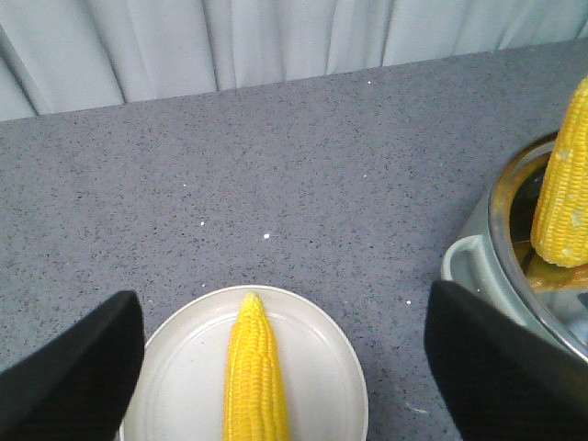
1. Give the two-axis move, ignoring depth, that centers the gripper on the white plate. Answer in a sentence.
Lining the jaws up with the white plate requires a translation of 3.3 in left and 8.8 in down.
